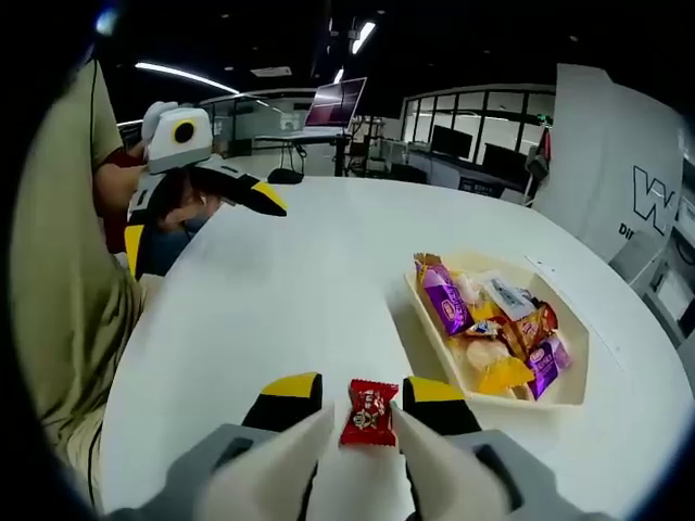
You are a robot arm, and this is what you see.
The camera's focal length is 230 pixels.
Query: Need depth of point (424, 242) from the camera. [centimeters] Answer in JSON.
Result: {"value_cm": 33.6}
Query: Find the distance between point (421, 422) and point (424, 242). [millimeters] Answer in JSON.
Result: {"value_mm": 294}
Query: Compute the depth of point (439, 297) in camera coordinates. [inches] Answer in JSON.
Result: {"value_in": 7.3}
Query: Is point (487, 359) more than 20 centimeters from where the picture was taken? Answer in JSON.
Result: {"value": false}
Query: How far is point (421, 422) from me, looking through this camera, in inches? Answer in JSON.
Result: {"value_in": 2.8}
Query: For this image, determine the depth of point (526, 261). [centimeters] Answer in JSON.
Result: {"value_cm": 33.9}
